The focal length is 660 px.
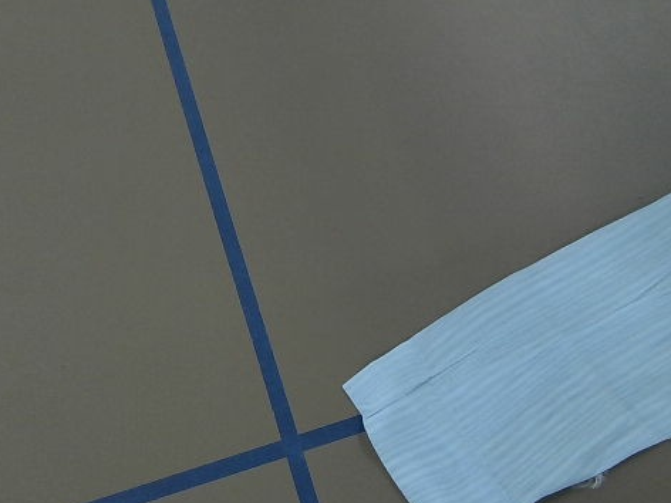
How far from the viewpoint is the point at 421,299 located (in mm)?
404

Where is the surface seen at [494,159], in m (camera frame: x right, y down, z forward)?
(0.102, -0.059, 0.436)

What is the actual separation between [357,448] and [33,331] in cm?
20.6

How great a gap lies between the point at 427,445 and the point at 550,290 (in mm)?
121

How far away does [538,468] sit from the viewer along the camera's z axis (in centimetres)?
37.0

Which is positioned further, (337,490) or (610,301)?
(610,301)

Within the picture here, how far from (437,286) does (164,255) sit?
0.170m

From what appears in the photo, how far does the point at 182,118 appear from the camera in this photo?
44.0 cm

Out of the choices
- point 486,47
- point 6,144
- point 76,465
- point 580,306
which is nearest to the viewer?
point 76,465

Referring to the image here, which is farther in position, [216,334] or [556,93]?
[556,93]

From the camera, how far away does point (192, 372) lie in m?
0.385

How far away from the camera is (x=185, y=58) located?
0.456 m

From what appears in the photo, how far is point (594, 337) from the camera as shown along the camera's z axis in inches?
15.61

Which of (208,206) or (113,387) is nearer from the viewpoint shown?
(113,387)

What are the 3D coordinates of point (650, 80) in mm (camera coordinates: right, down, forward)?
(211, -115, 460)

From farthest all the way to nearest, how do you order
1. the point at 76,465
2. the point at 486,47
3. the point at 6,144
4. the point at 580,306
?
the point at 486,47 > the point at 6,144 > the point at 580,306 > the point at 76,465

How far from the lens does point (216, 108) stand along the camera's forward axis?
0.444 meters

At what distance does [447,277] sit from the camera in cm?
40.9

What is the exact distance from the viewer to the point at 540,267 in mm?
411

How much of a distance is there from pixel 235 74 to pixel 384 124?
107 millimetres

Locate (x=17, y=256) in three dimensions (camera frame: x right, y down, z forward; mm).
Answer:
(-198, 3, 405)

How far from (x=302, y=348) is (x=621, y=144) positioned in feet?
0.813

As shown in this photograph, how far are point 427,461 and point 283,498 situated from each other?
8.3 centimetres
